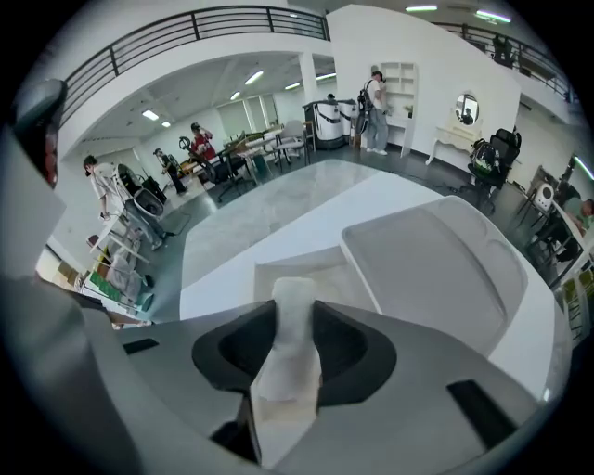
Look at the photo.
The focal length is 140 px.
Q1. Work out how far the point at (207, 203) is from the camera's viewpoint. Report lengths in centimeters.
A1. Looks like 193.5 centimeters.

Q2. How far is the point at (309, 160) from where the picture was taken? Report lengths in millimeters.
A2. 2218 millimeters, roughly.

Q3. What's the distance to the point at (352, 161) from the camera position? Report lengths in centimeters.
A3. About 211.7 centimeters from the camera.

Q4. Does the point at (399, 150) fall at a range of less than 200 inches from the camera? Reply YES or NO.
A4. YES.

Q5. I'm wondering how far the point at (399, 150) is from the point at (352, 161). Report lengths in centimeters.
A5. ~135.0 centimeters

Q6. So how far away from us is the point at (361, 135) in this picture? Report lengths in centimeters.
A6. Close to 244.3 centimeters.

